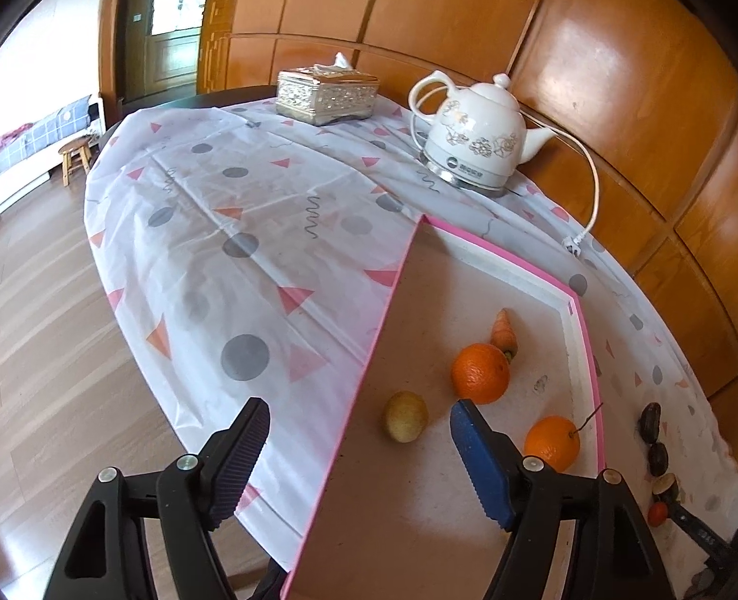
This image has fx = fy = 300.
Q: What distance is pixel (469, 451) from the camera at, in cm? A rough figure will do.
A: Its depth is about 9 cm.
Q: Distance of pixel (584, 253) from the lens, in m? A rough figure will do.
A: It's 0.43 m away.
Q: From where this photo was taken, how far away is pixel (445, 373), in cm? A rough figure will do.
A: 19 cm from the camera.
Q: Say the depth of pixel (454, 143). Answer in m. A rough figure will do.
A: Pixel (454, 143) sits about 0.38 m away.
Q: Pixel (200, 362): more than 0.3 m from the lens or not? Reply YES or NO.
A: NO
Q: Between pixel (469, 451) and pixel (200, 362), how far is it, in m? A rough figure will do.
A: Looks like 0.16 m.
